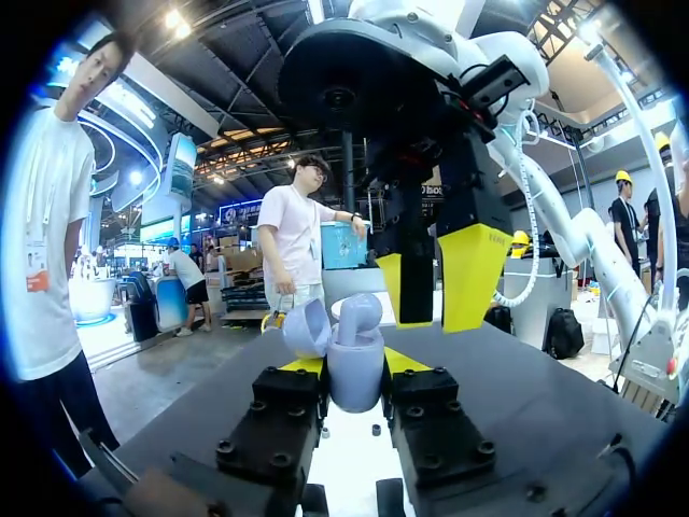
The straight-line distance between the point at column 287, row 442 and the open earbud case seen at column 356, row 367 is 0.045 m.
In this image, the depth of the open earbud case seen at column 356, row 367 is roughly 0.087 m.
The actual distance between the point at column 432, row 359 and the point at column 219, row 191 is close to 7.167 m.
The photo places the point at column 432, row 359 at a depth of 0.410 m.
